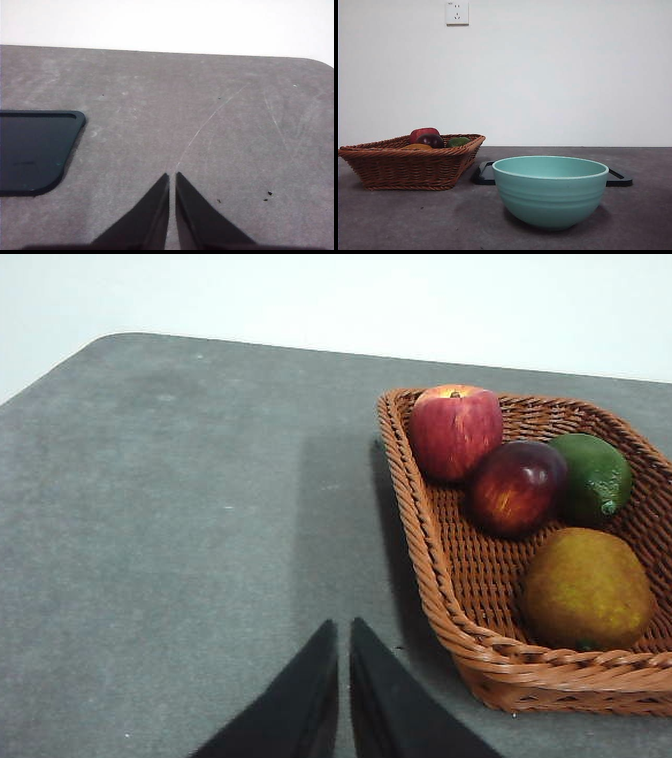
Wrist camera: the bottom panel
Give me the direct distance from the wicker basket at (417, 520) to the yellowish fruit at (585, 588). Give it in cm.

8.5 cm.

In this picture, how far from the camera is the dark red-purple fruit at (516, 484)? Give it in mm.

322 mm.

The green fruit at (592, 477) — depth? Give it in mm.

343 mm.

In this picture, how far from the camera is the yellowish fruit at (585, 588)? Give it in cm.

24.8 cm.

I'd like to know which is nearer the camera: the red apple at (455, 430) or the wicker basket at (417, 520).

The wicker basket.

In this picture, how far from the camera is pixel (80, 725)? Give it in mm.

223 mm.

